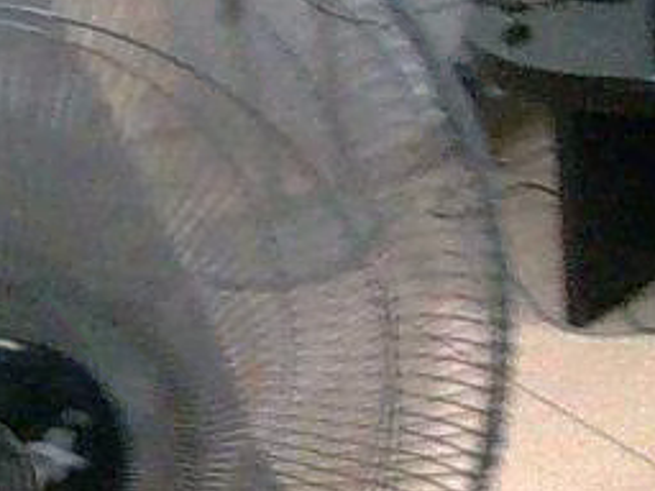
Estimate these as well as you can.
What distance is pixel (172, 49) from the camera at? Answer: 33.0 centimeters
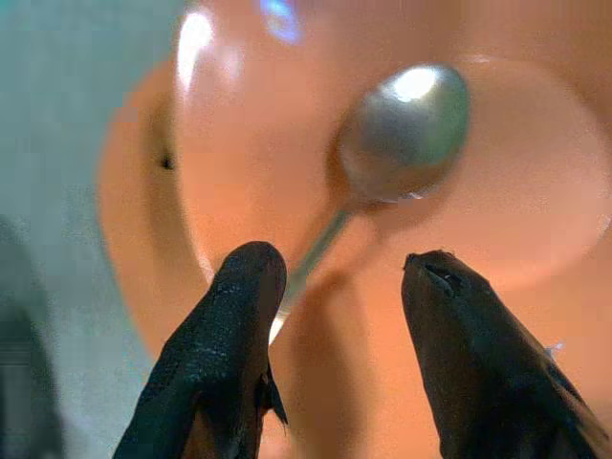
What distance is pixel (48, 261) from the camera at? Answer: 20.4 centimeters
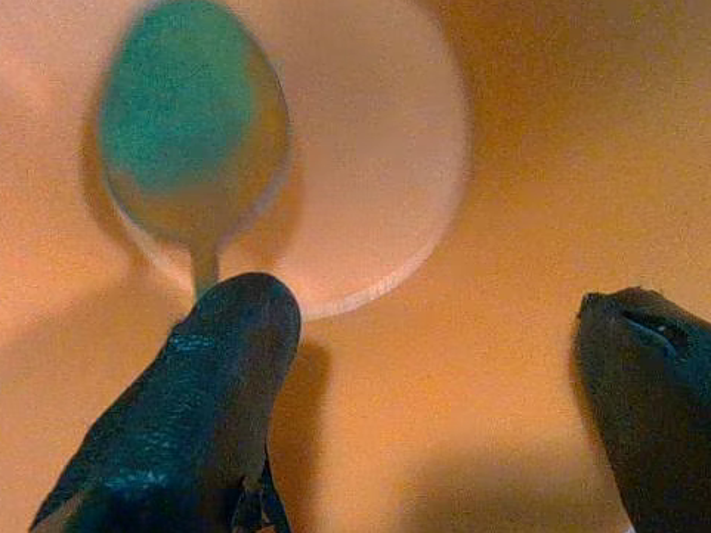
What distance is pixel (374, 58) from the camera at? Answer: 15.2 centimeters
